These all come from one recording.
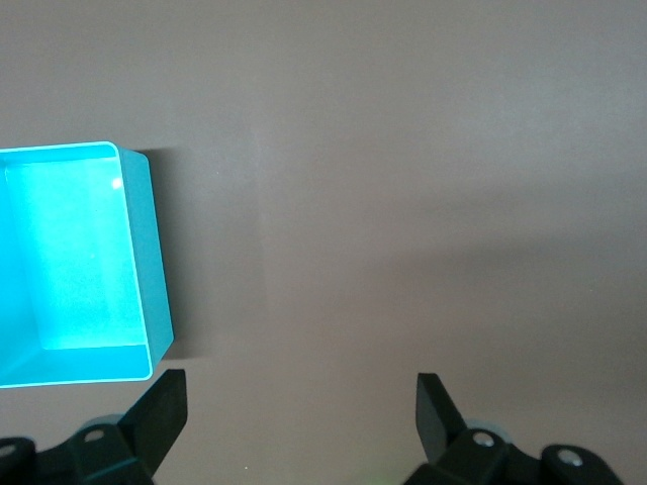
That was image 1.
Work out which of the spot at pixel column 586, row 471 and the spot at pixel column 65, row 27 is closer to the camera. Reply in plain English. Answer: The closer one is the spot at pixel column 586, row 471.
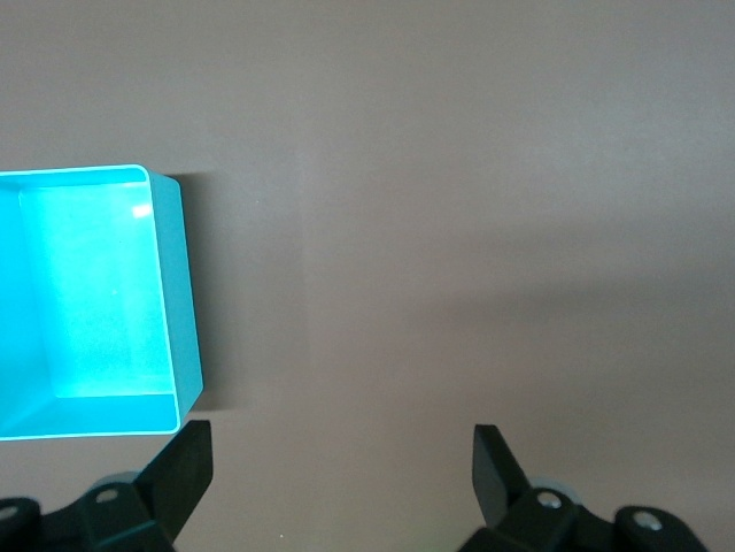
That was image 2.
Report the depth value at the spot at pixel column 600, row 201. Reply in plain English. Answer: Estimated at 0.584 meters.
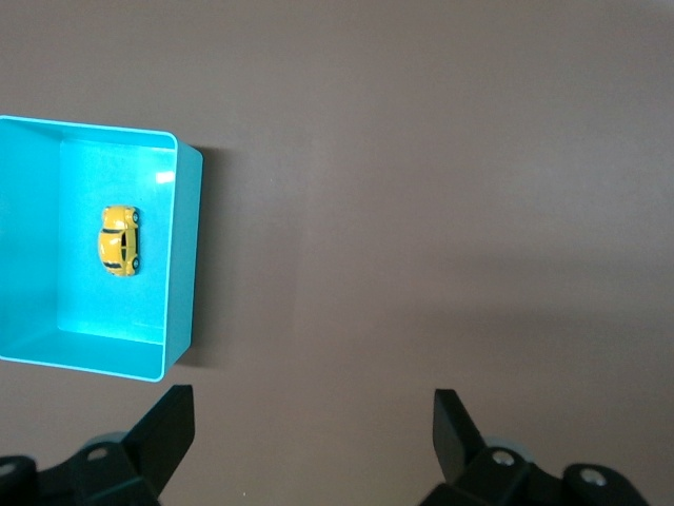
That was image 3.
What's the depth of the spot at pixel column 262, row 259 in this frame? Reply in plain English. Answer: It's 0.604 meters away.
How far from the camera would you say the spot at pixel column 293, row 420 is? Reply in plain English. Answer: 0.631 meters, roughly.
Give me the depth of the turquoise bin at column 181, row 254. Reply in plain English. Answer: 0.544 meters.
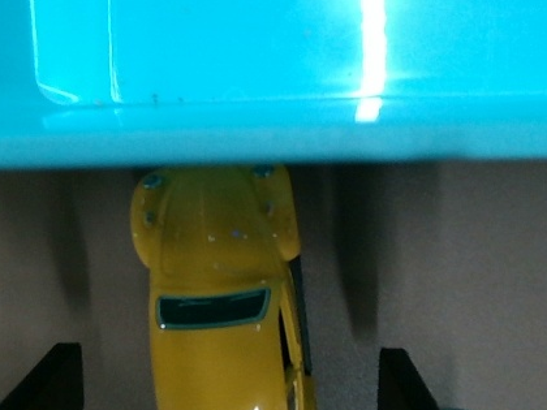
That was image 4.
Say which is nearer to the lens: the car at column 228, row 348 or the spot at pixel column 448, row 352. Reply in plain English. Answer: That would be the car at column 228, row 348.
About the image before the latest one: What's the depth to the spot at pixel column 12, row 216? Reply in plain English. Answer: It's roughly 0.552 meters from the lens.
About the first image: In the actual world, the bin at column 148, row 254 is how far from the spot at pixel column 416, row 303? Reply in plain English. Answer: Roughly 0.407 meters.
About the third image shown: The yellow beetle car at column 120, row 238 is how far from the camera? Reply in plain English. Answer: It's about 0.579 meters away.
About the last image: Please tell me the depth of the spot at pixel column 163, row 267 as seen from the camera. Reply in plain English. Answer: The camera is 0.137 meters from the spot at pixel column 163, row 267.
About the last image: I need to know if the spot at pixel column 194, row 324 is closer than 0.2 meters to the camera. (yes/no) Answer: yes
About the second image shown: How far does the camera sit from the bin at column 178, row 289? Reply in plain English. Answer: It's roughly 0.566 meters from the lens.
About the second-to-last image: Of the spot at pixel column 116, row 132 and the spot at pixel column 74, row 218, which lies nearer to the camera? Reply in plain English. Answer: Closer: the spot at pixel column 116, row 132
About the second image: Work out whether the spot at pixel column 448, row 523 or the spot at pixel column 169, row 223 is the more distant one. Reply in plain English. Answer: The spot at pixel column 448, row 523 is farther.
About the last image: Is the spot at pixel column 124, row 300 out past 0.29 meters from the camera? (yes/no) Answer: no
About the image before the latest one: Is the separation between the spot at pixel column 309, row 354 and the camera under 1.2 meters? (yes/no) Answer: yes
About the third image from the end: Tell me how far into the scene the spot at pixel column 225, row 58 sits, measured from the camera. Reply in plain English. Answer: Looks like 0.563 meters.
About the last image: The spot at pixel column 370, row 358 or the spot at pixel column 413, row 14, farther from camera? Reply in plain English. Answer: I think the spot at pixel column 370, row 358.
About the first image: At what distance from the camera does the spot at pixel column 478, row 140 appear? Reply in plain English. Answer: 0.569 meters, roughly.
